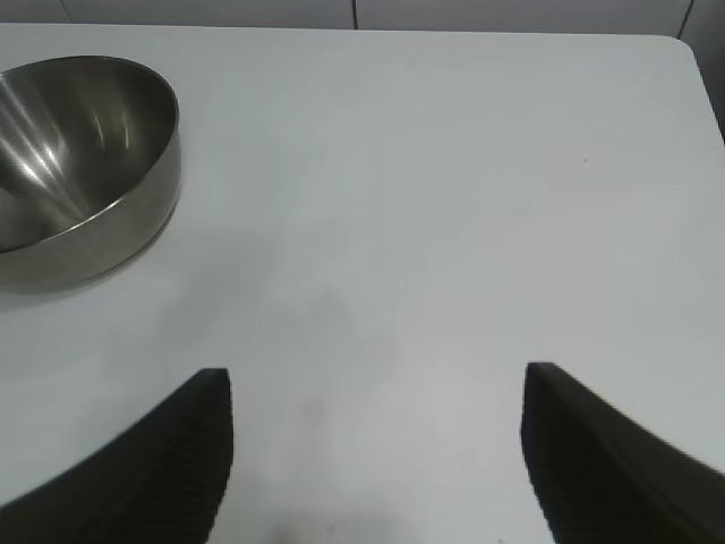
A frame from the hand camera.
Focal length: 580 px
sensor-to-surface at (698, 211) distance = 39.6 centimetres.
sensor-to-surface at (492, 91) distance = 49.9 centimetres.
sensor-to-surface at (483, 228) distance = 38.9 centimetres.
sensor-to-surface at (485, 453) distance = 28.5 centimetres.
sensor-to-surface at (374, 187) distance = 41.7 centimetres.
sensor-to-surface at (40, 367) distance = 32.0 centimetres.
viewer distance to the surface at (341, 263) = 36.9 centimetres.
